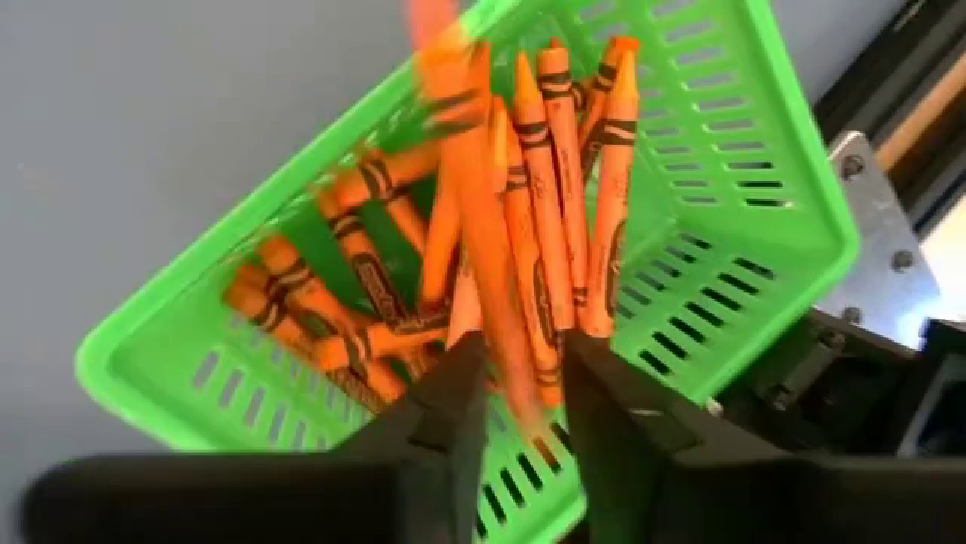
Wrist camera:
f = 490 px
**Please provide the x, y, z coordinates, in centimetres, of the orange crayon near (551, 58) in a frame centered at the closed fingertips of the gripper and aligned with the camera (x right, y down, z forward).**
[0.8, -7.2, 1.6]

